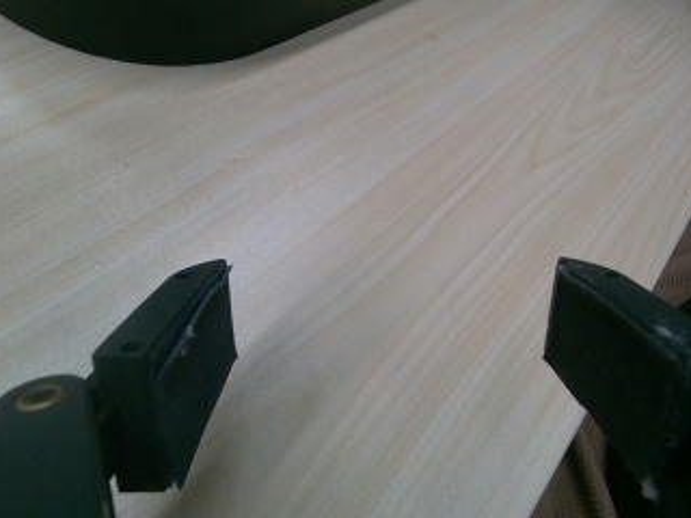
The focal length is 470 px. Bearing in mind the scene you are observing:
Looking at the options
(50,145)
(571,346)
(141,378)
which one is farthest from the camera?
(50,145)

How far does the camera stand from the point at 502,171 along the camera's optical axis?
0.655 ft

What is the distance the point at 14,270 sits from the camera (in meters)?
0.128

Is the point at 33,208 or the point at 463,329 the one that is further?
the point at 463,329

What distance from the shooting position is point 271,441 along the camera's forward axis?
127 millimetres

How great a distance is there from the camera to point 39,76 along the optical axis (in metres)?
0.157

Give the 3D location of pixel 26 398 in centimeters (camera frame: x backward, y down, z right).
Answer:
(-6.3, 1.9, -4.3)

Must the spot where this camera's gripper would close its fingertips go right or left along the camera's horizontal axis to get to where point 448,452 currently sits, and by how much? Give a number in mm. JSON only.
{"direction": "right", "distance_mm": 21}

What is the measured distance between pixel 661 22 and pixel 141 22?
12.88 inches

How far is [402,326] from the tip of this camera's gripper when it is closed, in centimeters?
4.3

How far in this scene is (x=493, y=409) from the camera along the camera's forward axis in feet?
0.488

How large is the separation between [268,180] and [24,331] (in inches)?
3.35

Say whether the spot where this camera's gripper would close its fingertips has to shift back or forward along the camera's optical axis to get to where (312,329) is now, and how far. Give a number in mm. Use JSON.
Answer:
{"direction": "forward", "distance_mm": 31}

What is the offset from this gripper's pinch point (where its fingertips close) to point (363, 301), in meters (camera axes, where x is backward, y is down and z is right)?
(-0.040, 0.006, -0.004)

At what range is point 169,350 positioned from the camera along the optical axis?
0.070 meters

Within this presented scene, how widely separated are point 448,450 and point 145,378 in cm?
10.3

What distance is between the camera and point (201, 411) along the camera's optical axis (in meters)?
0.081

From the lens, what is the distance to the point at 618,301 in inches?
3.10

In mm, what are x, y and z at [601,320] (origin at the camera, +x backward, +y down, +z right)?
(-81, 11, 44)

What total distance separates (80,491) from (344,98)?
17.3 centimetres

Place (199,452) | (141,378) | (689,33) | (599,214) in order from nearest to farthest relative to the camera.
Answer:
(141,378) < (199,452) < (599,214) < (689,33)

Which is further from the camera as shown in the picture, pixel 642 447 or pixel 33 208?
pixel 33 208

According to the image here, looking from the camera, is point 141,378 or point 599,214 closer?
point 141,378

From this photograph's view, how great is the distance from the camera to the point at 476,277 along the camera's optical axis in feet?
0.560

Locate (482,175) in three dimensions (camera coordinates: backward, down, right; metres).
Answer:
(-0.195, -0.035, 0.057)

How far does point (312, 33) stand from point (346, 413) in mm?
160

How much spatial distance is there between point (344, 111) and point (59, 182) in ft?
0.346
